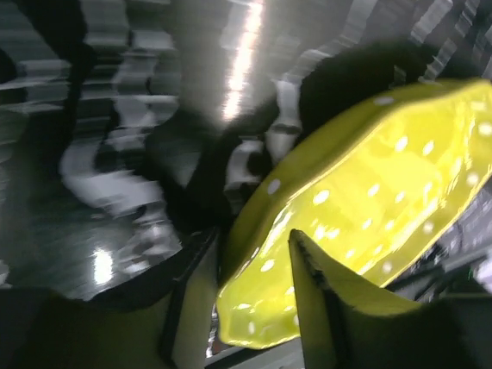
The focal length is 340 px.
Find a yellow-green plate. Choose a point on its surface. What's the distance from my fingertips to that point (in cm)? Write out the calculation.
Where the fingertips would meet: at (252, 235), depth ≈ 14.9 cm
Yellow-green plate: at (375, 184), depth ≈ 17.0 cm
Forward = object depth - fingertip depth = 17.0 - 14.9 = 2.1 cm
Right of the fingertips ≈ 6.2 cm
Down from the fingertips ≈ -2.3 cm
Straight-line distance = sqrt(forward^2 + right^2 + down^2) = sqrt(2.1^2 + 6.2^2 + (-2.3)^2) = 6.9 cm
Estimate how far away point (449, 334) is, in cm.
3.4
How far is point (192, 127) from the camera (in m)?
0.108
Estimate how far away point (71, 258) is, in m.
0.119
